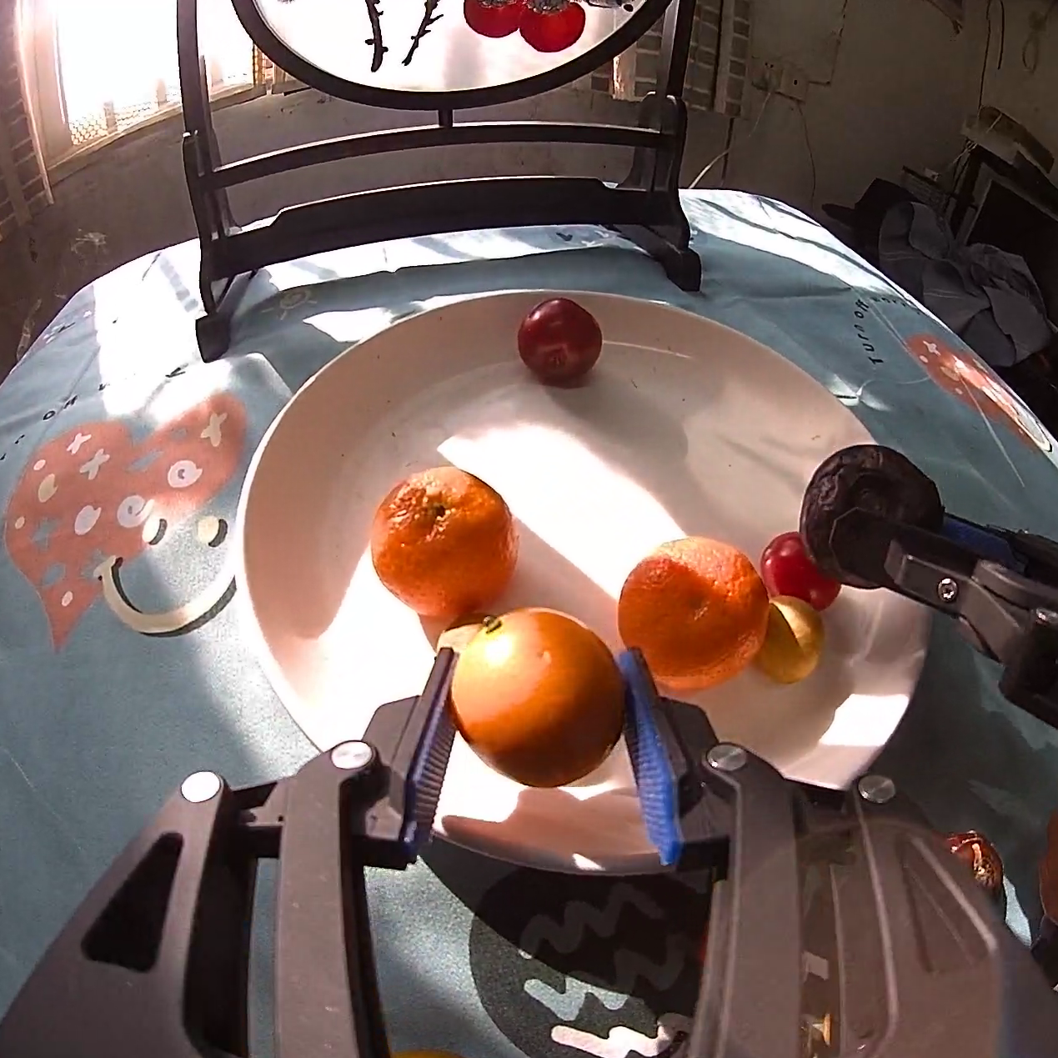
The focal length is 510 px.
1. Quick one: is the red plum at 559,343 under 3.4 inches wide?
yes
2. distance from the red plum at 559,343 to the black stand at 436,183?
~8 inches
3. Does the black stand at 436,183 or the red plum at 559,343 sit farther from the camera?
the black stand
4. dist the small red fruit at 787,568 to the white plate at 337,466?
~7 inches
5. What distance is the white plate at 337,466 from the camera at?
~8 inches
